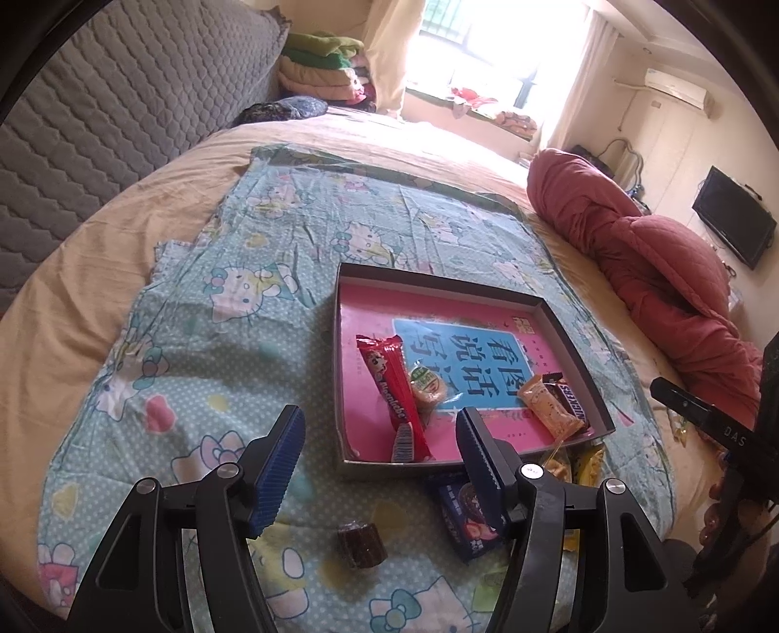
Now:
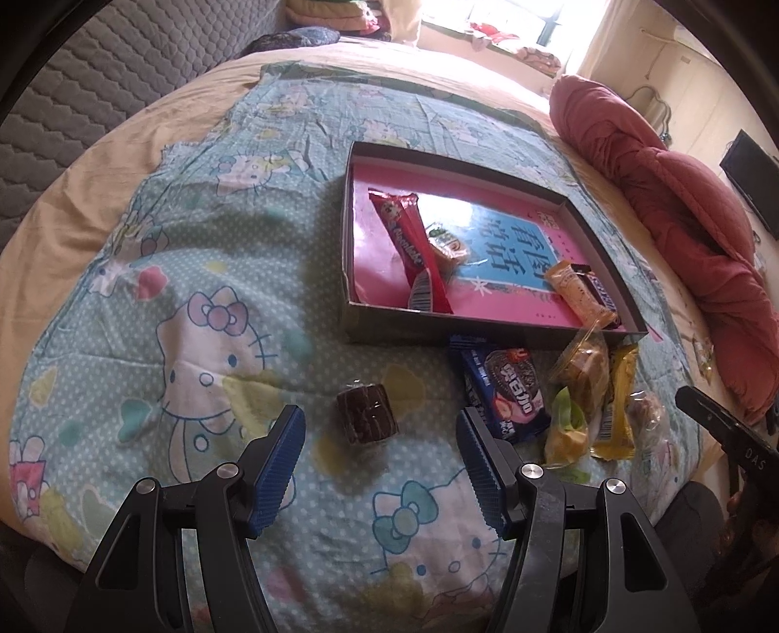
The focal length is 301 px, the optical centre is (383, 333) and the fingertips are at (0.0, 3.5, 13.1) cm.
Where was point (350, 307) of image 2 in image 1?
[344, 463]
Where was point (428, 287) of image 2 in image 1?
[410, 438]
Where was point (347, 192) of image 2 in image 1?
[335, 326]
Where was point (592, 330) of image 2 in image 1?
[559, 447]
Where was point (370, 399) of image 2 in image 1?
[364, 536]
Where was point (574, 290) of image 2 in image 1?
[544, 405]
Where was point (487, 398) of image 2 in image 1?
[459, 524]
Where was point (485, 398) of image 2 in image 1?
[458, 524]
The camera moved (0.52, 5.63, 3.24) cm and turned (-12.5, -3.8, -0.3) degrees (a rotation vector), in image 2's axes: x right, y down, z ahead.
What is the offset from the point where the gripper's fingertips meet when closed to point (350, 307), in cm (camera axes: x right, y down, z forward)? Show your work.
In image 1: (344, 463)
Lens distortion: too large to triangulate
Depth: about 16.0 cm
Right of the camera = (x - centre x) * depth / focal length = (350 - 383) * 16.0 / 301 = -1.8 cm
Down from the camera = (y - centre y) * depth / focal length = (307 - 333) * 16.0 / 301 = -1.4 cm
From the fingertips = (right, down, depth) - fingertips = (-1.8, -1.4, 16.0) - (0.0, 3.5, 13.1) = (-1.8, -4.9, 2.9) cm
If I closed now, would that point be between the fingertips? no
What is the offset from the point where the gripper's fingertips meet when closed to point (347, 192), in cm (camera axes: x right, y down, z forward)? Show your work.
In image 1: (335, 326)
Lens distortion: too large to triangulate
Depth: about 22.5 cm
Right of the camera: about -3.0 cm
Down from the camera: about -11.6 cm
From the fingertips = (right, down, depth) - fingertips = (-3.0, -11.6, 22.5) - (0.0, 3.5, 13.1) = (-3.0, -15.1, 9.4) cm
If I closed now, would that point be between the fingertips? no
